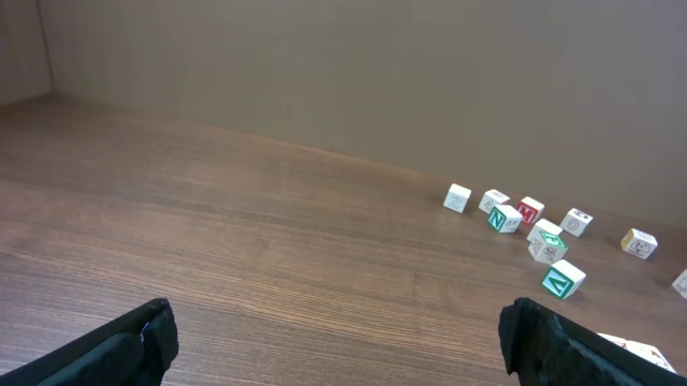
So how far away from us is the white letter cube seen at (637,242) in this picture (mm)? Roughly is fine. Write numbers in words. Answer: Five hundred nineteen millimetres.
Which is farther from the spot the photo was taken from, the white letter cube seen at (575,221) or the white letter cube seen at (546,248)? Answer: The white letter cube seen at (575,221).
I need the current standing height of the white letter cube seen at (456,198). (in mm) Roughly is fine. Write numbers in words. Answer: Thirty millimetres.
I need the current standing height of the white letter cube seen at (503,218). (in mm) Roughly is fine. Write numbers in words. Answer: Thirty millimetres.
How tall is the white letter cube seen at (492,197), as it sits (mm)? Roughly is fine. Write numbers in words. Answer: Twenty-eight millimetres.
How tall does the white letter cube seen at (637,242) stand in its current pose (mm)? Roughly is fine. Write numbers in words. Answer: Twenty-nine millimetres.
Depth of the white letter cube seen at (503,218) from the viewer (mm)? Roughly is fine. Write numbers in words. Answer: Four hundred ninety-six millimetres.
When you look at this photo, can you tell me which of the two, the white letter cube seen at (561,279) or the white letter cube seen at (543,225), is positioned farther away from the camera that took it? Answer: The white letter cube seen at (543,225).
